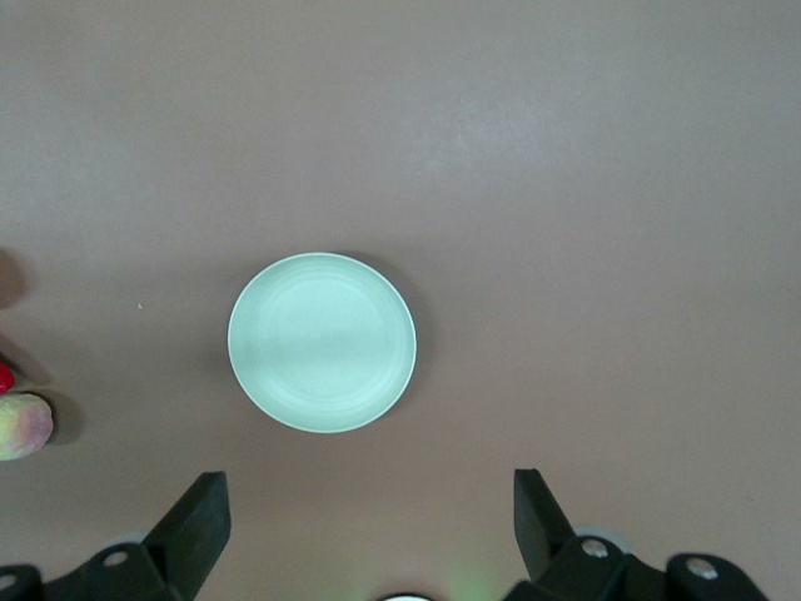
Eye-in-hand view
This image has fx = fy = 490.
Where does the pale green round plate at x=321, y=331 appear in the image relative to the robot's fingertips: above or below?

above

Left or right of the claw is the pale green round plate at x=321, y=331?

left

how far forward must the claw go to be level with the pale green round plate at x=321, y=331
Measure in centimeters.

42.7 cm

